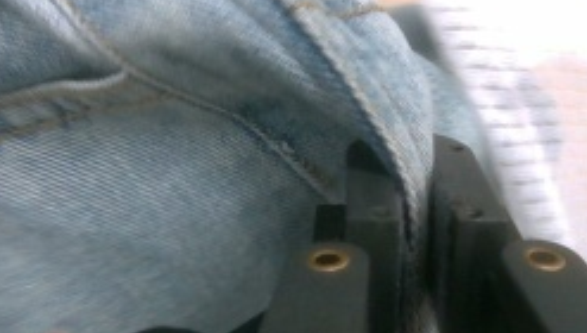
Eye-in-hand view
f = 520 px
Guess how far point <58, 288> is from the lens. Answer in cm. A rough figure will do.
15
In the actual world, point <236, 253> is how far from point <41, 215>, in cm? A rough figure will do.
5
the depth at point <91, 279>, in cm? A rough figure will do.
14
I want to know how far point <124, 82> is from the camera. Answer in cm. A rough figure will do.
13
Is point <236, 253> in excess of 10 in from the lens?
no
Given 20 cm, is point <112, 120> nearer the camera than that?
yes
